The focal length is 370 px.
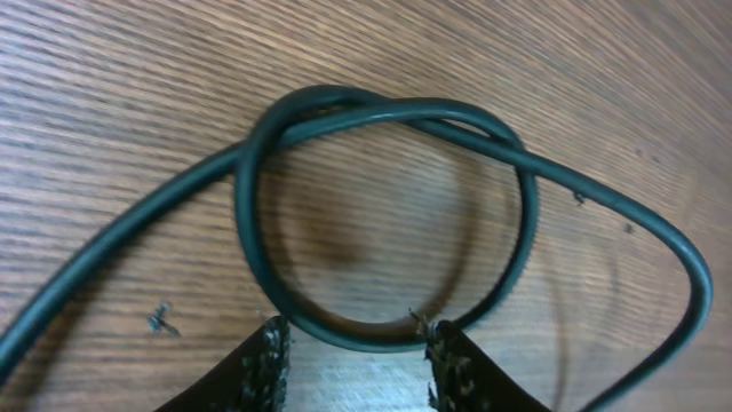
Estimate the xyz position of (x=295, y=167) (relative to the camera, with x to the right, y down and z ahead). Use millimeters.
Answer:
(-20, -11, 102)

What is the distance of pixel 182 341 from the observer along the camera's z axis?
0.094 meters

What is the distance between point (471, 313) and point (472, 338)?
0.040ft

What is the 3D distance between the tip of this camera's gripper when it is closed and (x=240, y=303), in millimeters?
34

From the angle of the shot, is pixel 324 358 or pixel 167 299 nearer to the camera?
pixel 167 299

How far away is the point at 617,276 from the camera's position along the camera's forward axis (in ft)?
0.604

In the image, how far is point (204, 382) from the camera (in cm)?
6.1

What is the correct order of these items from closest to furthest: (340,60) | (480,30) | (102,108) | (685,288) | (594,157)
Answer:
(102,108)
(340,60)
(480,30)
(594,157)
(685,288)

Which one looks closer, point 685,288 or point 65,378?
point 65,378

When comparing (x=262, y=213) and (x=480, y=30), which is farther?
(x=480, y=30)

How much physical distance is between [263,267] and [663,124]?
207 millimetres

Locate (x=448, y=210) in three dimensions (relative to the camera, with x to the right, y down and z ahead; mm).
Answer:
(28, 1, 129)

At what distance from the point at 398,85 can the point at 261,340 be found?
3.19 inches

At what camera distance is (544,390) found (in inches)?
6.64

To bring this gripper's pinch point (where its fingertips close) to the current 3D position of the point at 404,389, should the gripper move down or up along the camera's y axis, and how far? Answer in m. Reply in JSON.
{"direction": "down", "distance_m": 0.031}

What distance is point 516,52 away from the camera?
5.27 inches

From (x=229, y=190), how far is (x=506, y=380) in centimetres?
7.5

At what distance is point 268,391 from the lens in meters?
0.076

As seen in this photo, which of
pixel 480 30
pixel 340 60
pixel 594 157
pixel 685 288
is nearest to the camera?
pixel 340 60

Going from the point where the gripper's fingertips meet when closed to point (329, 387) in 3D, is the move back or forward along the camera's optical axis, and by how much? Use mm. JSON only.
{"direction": "forward", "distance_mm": 21}

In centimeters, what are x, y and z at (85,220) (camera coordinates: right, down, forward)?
(-6.3, 0.3, 8.2)

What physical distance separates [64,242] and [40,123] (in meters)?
0.025

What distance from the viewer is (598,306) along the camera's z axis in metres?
0.180

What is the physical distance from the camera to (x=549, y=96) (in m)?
0.145

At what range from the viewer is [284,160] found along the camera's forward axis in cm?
10.0

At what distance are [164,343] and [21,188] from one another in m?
0.046

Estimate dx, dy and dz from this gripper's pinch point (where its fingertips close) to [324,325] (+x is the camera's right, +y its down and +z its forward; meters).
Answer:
(-0.012, 0.001, 0.015)
